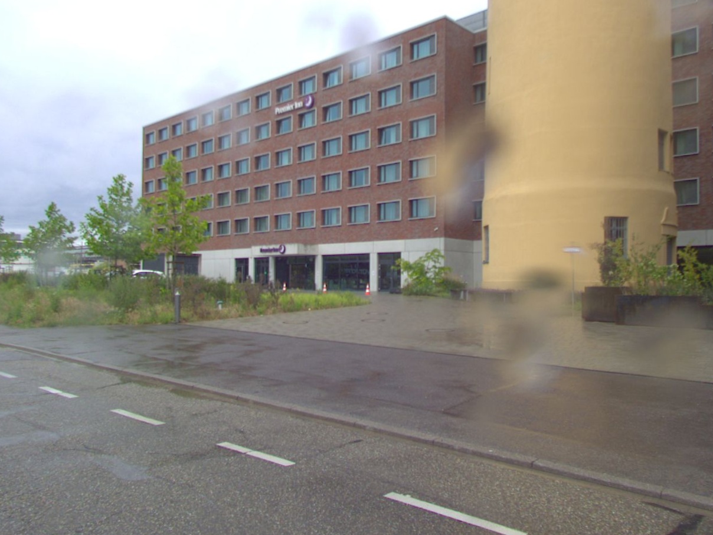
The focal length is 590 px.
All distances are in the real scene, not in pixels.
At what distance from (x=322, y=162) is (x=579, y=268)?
100 ft

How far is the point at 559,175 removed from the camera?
26405mm

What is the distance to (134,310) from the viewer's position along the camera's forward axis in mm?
18423

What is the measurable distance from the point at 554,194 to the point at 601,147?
2705 millimetres

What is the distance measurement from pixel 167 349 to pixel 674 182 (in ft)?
82.4

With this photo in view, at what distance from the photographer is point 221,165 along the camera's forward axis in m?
63.6

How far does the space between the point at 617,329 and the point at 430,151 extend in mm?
32239

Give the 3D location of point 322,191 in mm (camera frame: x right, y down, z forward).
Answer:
(-3034, -6518, 52155)

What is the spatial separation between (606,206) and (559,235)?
2248mm

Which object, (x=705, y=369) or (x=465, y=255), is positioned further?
(x=465, y=255)

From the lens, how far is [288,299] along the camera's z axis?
837 inches

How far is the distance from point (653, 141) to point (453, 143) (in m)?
19.3

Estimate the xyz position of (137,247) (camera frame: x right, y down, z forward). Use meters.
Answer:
(-11.08, -0.97, 29.39)

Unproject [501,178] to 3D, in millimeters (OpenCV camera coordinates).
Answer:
(6967, -4179, 28625)

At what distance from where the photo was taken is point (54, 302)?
18278 mm

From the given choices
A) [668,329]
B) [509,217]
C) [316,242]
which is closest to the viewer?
[668,329]

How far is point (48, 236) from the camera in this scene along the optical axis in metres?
35.4

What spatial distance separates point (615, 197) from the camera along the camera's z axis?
25798 mm

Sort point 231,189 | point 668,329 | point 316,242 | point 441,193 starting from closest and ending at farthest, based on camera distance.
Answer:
point 668,329 → point 441,193 → point 316,242 → point 231,189

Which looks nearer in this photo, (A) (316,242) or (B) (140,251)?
(B) (140,251)

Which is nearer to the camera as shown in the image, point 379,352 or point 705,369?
point 705,369

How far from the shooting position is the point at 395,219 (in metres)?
46.6

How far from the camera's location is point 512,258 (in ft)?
91.2
